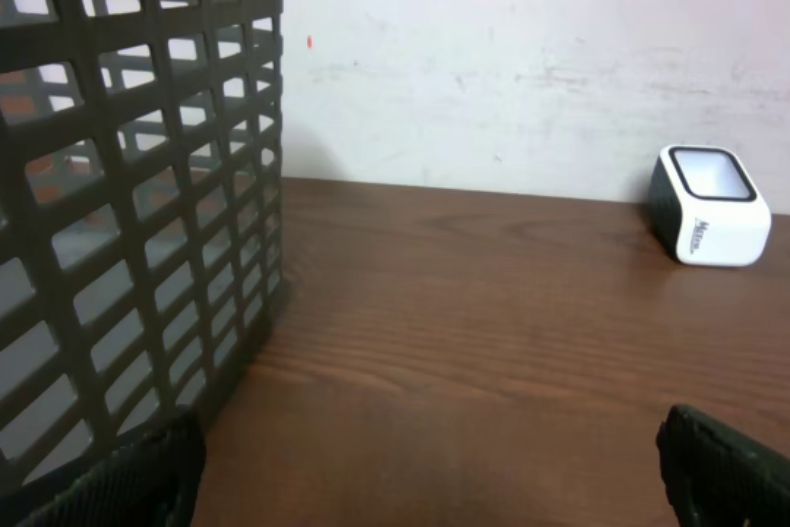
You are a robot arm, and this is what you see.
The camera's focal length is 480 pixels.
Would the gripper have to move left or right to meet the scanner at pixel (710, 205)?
right
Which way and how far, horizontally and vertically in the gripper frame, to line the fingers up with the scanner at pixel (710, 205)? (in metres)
right 0.266 / down 0.073
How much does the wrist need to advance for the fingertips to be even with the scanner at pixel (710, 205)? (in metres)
0.352
